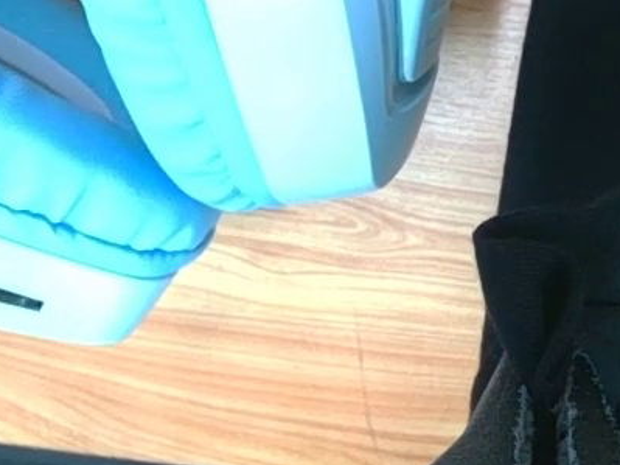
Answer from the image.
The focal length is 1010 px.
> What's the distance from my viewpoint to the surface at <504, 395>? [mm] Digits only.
121
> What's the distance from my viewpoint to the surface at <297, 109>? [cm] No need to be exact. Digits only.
17
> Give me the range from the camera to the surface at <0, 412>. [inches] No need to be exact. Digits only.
13
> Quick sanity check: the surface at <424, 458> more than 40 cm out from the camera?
no
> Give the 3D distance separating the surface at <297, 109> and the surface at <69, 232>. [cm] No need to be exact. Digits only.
5
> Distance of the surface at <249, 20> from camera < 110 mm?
no
